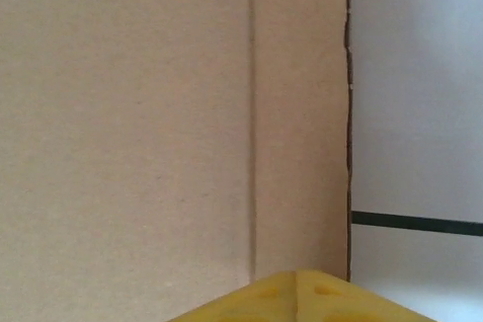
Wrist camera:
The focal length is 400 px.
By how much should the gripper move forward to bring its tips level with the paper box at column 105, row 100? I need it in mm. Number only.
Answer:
68
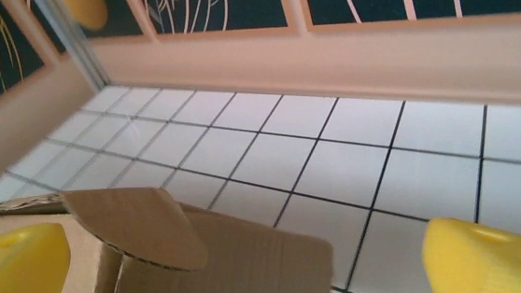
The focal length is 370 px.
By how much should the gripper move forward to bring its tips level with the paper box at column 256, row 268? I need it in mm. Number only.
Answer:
58
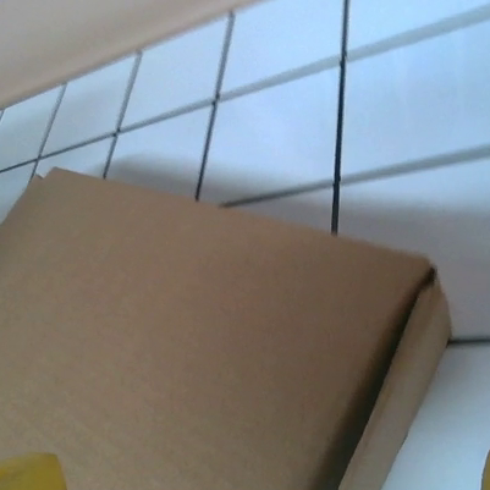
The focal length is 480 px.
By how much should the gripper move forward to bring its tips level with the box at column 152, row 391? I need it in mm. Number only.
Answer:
89
